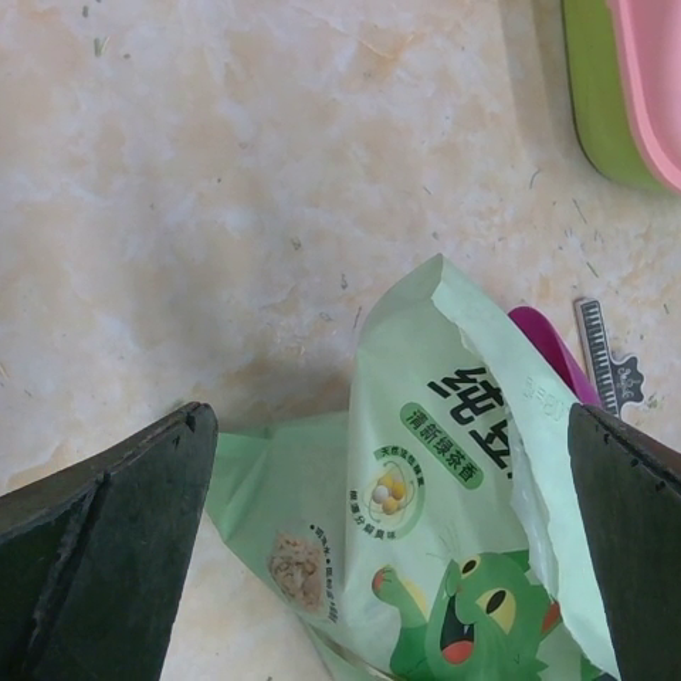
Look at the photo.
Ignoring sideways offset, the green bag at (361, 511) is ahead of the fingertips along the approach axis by 2.6 centimetres.
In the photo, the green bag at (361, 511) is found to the left of the gripper.
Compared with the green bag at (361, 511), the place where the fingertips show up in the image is higher.
